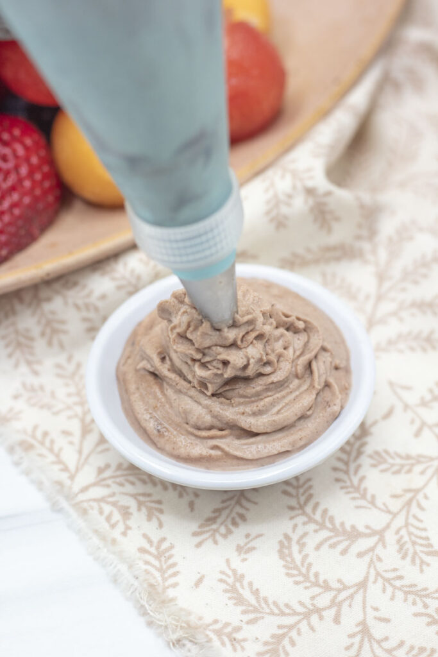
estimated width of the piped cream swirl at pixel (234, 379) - 6.7 centimetres
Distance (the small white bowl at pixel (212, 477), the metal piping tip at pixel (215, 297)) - 5.3 centimetres
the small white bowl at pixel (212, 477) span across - 8.6 centimetres
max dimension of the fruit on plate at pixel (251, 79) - 4.1 centimetres
